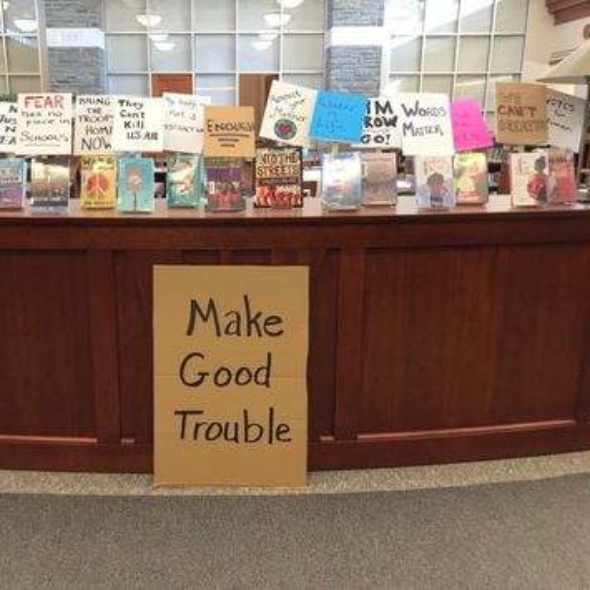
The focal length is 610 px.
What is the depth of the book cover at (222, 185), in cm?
201.0
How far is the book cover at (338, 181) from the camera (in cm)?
204.3
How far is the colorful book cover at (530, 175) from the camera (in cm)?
211.9
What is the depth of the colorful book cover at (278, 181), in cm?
209.8
